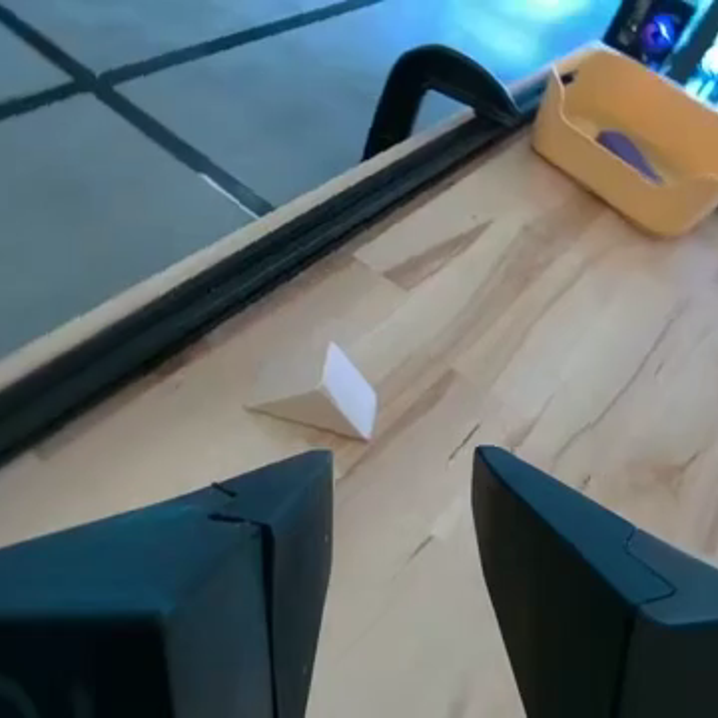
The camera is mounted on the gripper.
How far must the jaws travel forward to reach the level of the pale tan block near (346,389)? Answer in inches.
6.8 in.
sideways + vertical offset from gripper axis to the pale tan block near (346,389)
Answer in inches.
Left by 0.3 in, down by 2.1 in.
